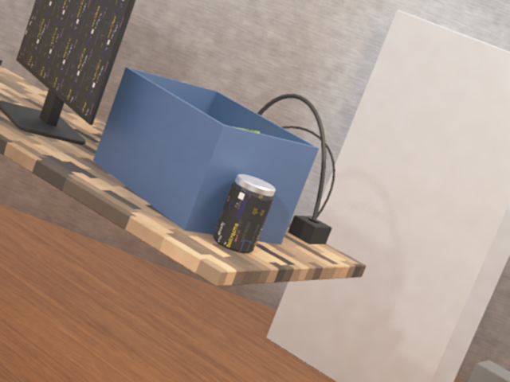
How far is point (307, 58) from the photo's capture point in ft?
14.54

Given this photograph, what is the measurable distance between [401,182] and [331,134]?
0.64 metres

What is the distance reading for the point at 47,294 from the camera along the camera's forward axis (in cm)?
382.0

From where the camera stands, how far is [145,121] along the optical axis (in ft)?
7.15

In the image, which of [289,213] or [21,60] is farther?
[21,60]

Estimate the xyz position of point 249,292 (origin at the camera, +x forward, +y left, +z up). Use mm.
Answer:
(4639, 26, -449)

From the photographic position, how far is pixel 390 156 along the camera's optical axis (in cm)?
395.4

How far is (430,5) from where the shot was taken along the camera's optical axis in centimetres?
435.3

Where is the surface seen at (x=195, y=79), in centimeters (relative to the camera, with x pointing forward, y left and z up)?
(448.5, 25.4, 47.9)

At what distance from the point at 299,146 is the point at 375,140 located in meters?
1.91

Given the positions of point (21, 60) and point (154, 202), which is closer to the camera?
point (154, 202)

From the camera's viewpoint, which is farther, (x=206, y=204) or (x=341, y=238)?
(x=341, y=238)

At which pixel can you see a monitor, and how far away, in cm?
(68,61), 237.4 cm

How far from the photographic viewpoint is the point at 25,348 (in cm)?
331.9

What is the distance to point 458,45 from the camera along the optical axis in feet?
12.52

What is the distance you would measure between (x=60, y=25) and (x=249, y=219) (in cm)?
77.5

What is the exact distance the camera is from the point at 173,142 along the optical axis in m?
2.10

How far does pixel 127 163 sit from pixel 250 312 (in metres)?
2.36
